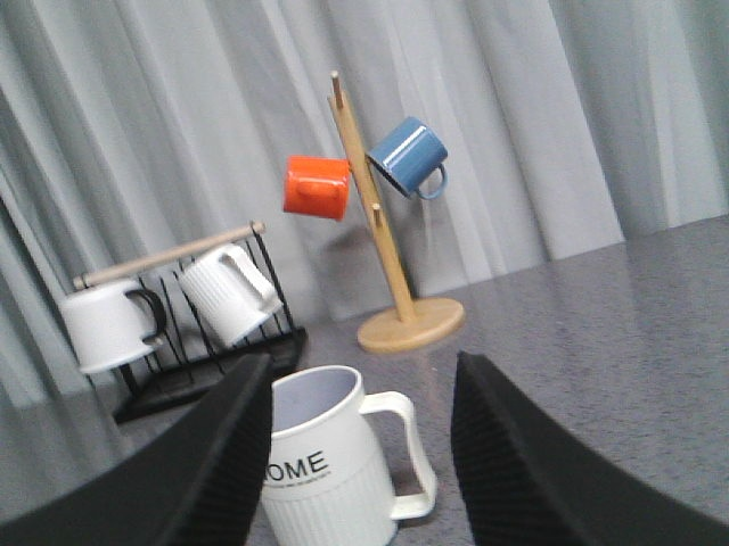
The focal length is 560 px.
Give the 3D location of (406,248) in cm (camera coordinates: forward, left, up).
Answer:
(79.5, -6.4, 1.6)

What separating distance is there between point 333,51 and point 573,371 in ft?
1.708

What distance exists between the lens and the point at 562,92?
72.0 centimetres

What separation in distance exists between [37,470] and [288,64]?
0.565 m

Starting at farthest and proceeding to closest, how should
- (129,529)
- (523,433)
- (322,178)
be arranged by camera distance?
1. (322,178)
2. (523,433)
3. (129,529)

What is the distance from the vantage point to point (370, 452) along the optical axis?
33.3 cm

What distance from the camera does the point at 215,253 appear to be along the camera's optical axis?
2.129 ft

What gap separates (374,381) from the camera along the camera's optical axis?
0.577m

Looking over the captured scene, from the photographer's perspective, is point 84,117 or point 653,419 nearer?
point 653,419

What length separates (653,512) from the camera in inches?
2.49

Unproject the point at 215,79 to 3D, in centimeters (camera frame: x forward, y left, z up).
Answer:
(77.7, 20.0, 24.9)

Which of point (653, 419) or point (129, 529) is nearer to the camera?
point (129, 529)

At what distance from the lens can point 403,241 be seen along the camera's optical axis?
792mm

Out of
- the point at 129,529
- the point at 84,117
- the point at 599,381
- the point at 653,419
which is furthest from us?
the point at 84,117

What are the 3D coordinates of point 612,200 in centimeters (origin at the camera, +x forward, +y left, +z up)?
(76.3, -34.0, 8.0)

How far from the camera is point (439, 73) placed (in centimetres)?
73.7

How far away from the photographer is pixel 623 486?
70 mm

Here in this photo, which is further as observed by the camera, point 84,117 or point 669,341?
point 84,117

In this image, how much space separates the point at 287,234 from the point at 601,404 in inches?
20.76

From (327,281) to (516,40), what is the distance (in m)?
0.412

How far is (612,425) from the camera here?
38.3 centimetres

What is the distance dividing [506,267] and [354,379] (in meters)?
0.496

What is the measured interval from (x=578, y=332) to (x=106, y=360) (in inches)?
20.48
